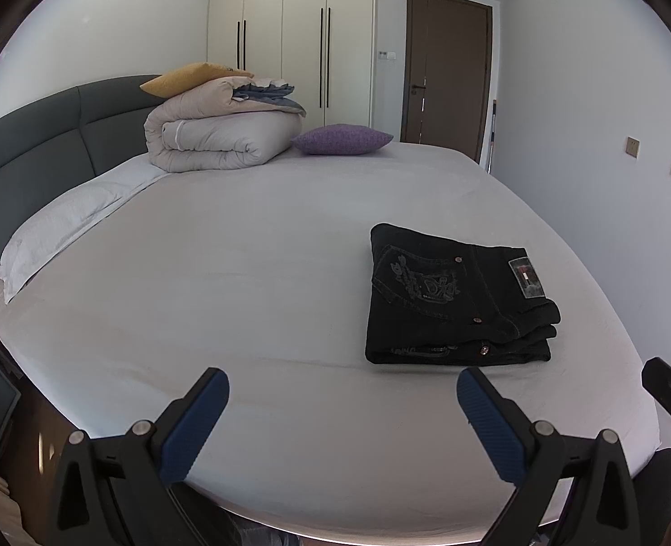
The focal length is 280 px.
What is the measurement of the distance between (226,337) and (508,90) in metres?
2.772

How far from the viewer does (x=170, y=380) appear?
0.870ft

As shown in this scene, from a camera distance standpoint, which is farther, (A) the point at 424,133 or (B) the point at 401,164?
(A) the point at 424,133

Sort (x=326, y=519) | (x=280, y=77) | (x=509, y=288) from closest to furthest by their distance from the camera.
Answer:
(x=326, y=519), (x=509, y=288), (x=280, y=77)

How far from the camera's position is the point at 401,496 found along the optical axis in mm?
174

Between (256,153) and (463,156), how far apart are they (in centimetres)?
101.0

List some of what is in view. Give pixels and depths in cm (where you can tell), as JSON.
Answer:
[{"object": "purple pillow", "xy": [342, 140], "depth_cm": 103.9}, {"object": "grey headboard", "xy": [39, 156]}, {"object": "bed", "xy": [252, 255], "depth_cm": 47.6}, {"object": "rolled beige duvet", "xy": [215, 133], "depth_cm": 89.7}, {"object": "yellow cushion", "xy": [193, 77], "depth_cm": 78.6}, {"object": "white pillow", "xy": [67, 228]}]

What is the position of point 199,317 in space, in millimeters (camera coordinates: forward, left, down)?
(352, 190, 59)

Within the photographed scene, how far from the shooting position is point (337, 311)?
363mm

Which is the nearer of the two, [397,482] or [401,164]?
[397,482]

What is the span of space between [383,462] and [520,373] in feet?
0.648

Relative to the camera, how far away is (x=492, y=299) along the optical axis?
1.132 ft

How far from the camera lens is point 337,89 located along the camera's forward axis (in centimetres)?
190.0

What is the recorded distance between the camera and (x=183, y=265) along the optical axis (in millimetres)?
458

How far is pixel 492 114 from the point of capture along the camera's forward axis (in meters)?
2.108

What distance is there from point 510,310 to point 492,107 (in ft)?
9.091

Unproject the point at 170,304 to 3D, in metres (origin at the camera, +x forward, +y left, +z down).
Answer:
(0.372, 0.255, 0.046)

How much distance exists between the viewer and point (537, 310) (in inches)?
11.59
